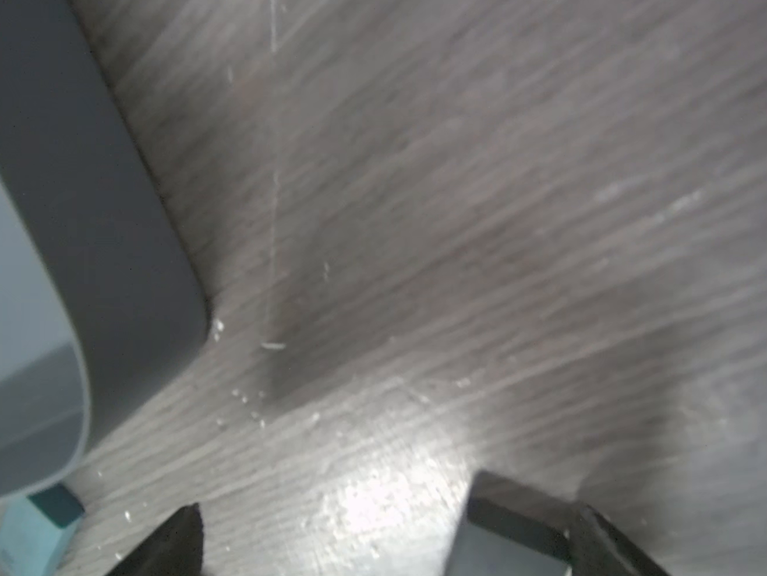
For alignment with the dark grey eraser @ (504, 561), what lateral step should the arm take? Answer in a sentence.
Seen from the wrist camera, the dark grey eraser @ (504, 561) is offset from the fingertips by 2.7 centimetres right.
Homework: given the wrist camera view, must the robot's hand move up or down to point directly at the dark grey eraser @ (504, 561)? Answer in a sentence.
Judging by the wrist camera, the tool tip reaches alignment with the dark grey eraser @ (504, 561) by moving down.
